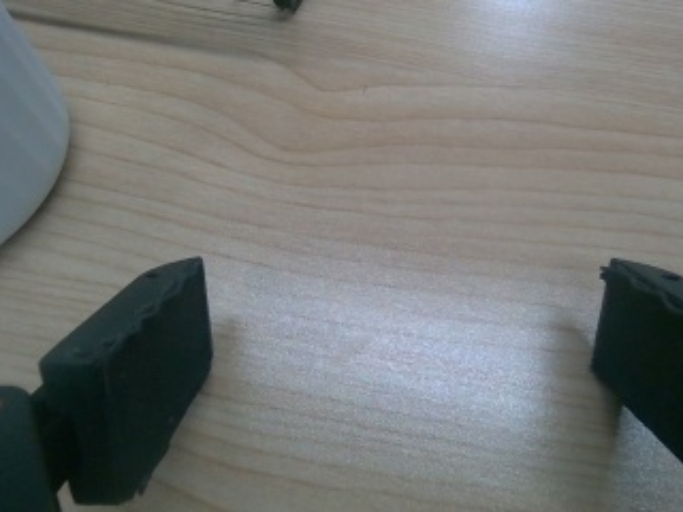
Which sits further from the lens, the spot at pixel (124, 214) or the spot at pixel (393, 397)?
the spot at pixel (124, 214)
Can you measure the spot at pixel (393, 397) to the spot at pixel (284, 461)? Roughly is fine.
25 millimeters
Could you check if the spot at pixel (284, 461) is closer to the camera than 70 millimeters? Yes or no?
no
Who is nearer to the camera, the spot at pixel (171, 176) or the spot at pixel (276, 350)?
the spot at pixel (276, 350)
Say the depth of the spot at pixel (453, 103). Roughly is fine.
136 millimeters
Give the depth of the spot at pixel (65, 295) relative to the camera. Roughly is fine.
111 millimeters
